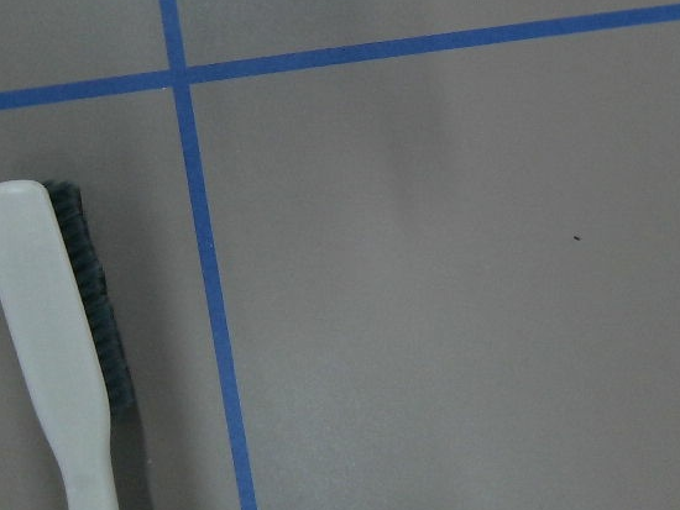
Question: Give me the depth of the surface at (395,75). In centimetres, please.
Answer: Depth: 35.5 cm.

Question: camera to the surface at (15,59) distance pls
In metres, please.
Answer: The depth is 0.337 m.

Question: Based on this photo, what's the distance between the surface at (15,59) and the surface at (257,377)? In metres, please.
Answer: 0.239 m

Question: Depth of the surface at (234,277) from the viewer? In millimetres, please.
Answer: Roughly 354 mm from the viewpoint.

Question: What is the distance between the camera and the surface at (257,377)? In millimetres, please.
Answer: Somewhere near 358 mm.

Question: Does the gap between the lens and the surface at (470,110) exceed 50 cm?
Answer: no

